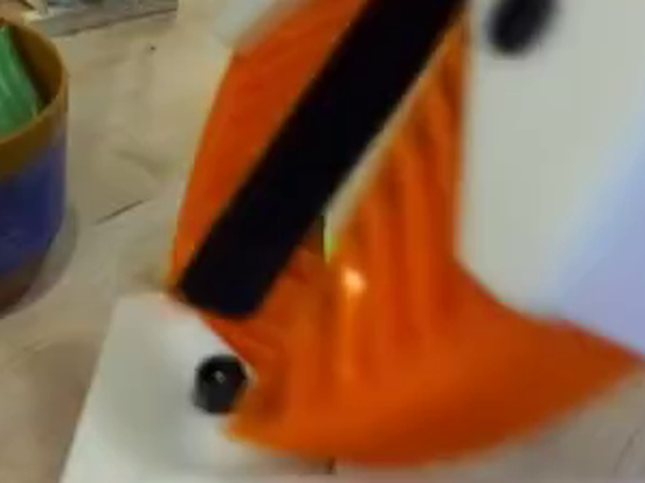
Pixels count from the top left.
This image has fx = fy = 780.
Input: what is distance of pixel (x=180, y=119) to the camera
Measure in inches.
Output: 20.0 inches
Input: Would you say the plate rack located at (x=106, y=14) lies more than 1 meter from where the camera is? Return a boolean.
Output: false
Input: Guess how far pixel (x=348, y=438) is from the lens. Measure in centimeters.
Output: 9.9 centimeters
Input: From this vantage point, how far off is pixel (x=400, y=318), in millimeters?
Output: 115 millimeters
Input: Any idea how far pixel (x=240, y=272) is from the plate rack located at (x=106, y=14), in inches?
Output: 19.8 inches
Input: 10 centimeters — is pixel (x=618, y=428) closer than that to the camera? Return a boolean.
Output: false
